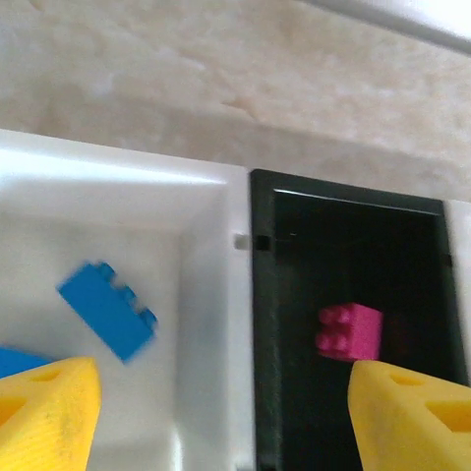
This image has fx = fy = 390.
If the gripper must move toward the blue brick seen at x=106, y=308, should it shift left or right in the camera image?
Left.
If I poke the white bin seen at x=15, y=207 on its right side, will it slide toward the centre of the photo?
No.
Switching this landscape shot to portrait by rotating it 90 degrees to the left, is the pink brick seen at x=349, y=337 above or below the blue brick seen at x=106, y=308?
Above.
